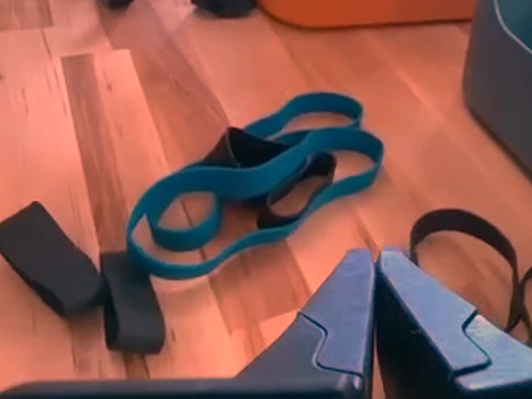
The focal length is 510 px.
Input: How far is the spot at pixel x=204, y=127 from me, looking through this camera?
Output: ~31.9 cm
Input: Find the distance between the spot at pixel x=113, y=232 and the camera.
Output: ~26.6 cm
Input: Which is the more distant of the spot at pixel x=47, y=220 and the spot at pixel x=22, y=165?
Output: the spot at pixel x=22, y=165
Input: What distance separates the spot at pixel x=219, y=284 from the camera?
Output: ~24.8 cm
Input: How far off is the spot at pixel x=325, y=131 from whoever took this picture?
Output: ~29.9 cm
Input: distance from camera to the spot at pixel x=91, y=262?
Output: ~23.8 cm
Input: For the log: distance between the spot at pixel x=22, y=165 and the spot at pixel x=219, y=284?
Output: ~13.1 cm
